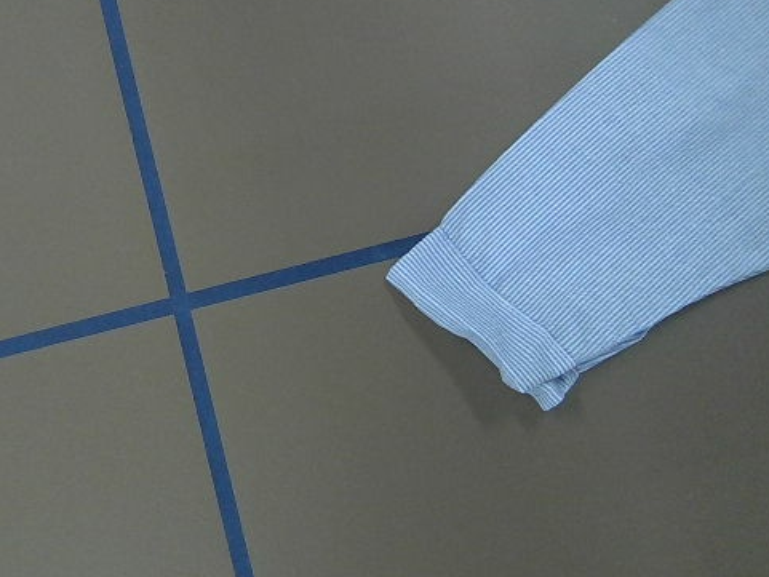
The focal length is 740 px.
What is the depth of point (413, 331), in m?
0.421
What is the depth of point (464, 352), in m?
0.419
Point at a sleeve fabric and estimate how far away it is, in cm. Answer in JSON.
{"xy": [640, 200], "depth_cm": 41.7}
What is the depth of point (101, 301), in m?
0.429
